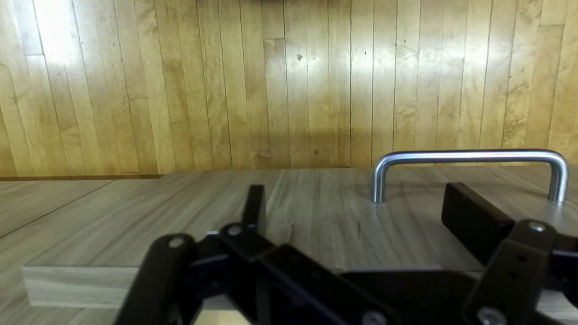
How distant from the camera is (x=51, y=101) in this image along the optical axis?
37.84 inches

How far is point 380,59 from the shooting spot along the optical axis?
0.853m

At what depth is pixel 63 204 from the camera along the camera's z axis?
0.709m

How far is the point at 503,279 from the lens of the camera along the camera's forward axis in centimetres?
8.4

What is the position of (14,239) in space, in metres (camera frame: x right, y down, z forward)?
(-0.467, 0.130, 0.560)

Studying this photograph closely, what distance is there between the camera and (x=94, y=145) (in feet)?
3.217

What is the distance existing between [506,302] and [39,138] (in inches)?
48.15

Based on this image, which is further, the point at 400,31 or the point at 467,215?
the point at 400,31

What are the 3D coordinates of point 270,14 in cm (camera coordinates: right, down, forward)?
(-5.4, -38.3, 85.4)

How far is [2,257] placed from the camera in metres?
0.503

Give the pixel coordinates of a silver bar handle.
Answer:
(470,156)

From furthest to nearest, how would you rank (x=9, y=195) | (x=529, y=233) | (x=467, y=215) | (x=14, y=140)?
1. (x=14, y=140)
2. (x=9, y=195)
3. (x=467, y=215)
4. (x=529, y=233)

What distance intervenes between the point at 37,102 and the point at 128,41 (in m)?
0.340

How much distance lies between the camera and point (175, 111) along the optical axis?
93.5 cm

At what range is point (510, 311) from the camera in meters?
0.071

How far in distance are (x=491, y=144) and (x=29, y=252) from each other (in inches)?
39.71

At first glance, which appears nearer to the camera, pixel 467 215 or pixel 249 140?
pixel 467 215

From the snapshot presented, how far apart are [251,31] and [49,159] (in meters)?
0.724
